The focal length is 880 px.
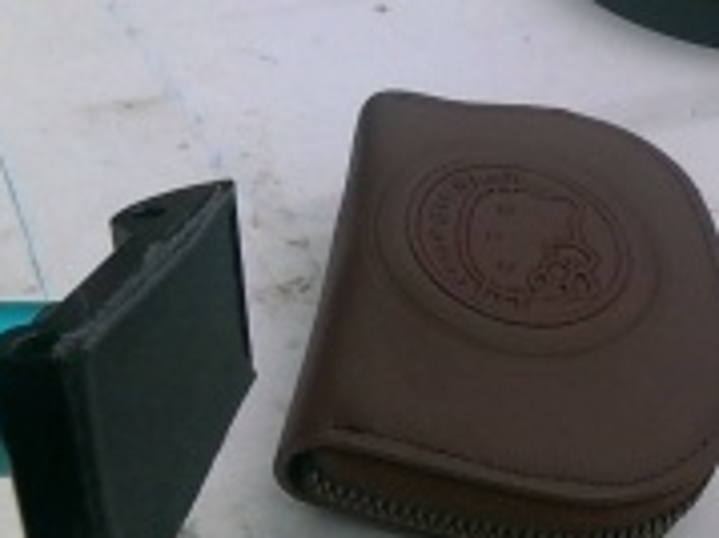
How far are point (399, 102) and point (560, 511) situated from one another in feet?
0.354

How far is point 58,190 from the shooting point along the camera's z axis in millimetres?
251

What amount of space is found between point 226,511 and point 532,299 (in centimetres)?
7.2

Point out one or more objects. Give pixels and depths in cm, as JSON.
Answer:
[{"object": "brown zipped pouch", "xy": [528, 327], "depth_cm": 16.7}]

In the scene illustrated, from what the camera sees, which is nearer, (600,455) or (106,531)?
(106,531)

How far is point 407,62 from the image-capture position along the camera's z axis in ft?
1.012

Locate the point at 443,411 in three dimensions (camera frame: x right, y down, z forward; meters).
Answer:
(0.015, 0.025, 0.155)

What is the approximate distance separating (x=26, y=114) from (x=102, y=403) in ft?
0.744

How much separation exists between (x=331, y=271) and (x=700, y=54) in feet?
0.688

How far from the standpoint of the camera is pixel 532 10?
34.3 centimetres

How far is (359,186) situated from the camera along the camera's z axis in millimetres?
193

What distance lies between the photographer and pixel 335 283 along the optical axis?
17.7 centimetres

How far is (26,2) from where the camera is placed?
33.5 centimetres

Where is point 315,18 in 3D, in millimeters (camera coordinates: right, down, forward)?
(-16, -95, 331)

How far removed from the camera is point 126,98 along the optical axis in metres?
0.287

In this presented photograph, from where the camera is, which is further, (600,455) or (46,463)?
(600,455)

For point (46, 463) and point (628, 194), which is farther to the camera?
point (628, 194)

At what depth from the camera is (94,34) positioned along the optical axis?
1.042ft
